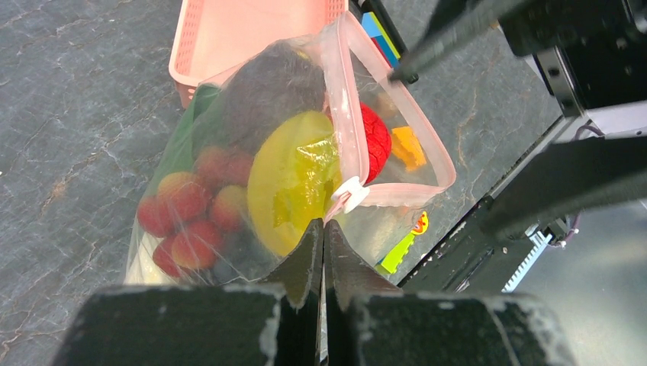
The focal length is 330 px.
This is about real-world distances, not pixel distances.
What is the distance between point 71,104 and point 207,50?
0.179 meters

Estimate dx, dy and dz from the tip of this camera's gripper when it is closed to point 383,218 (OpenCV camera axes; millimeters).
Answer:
(33, 1, 38)

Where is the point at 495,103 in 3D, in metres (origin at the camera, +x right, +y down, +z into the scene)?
(0.323, -0.157, 0.636)

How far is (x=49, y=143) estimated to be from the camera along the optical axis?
366mm

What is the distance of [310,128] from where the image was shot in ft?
0.608

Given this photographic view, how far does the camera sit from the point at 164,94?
426 millimetres

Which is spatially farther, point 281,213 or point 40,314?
point 40,314

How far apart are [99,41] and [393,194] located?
457 mm

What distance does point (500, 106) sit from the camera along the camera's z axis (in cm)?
63.9

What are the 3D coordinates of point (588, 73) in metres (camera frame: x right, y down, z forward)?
(0.132, -0.056, 0.166)

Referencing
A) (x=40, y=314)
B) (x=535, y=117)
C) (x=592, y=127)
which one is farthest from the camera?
(x=592, y=127)

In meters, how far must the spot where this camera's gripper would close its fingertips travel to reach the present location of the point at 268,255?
0.064

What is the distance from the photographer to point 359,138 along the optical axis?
0.162 metres

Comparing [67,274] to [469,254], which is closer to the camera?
[67,274]

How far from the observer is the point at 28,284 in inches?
12.68

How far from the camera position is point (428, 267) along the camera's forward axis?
1.548 feet

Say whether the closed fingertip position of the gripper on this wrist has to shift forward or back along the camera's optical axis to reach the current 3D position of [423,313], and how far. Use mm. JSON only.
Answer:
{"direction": "back", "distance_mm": 117}

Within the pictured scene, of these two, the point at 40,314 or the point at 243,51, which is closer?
the point at 40,314

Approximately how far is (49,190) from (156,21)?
0.859 ft

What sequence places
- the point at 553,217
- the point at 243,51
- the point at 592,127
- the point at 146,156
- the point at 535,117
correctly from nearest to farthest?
the point at 553,217 → the point at 146,156 → the point at 243,51 → the point at 535,117 → the point at 592,127

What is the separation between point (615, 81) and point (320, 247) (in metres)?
0.169

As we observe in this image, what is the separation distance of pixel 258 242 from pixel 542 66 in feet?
0.603

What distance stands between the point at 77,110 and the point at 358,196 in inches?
15.90

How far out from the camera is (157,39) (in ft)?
1.469

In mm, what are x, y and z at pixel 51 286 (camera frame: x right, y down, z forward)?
(-278, 102, 327)

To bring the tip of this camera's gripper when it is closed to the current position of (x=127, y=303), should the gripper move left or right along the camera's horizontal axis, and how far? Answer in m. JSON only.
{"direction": "left", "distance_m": 0.018}

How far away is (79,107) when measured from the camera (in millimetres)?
388
